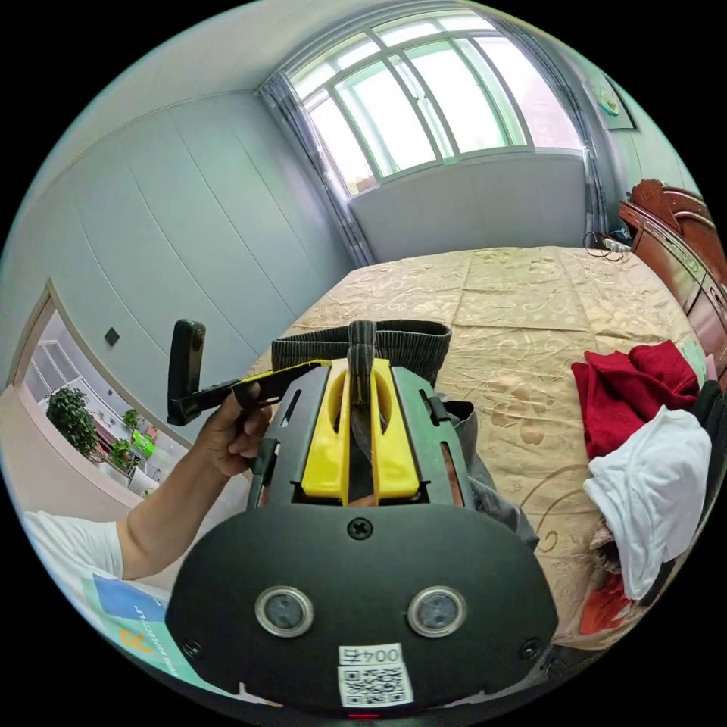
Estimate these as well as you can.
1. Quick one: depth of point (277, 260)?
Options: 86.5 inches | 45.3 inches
86.5 inches
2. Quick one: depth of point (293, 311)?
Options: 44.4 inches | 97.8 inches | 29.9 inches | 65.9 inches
97.8 inches
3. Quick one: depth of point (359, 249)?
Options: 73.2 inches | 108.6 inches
108.6 inches
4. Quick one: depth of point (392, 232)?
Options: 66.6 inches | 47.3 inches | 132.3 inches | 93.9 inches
93.9 inches
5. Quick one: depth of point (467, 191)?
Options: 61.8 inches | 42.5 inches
61.8 inches
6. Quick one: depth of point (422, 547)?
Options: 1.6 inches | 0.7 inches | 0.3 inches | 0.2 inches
1.6 inches
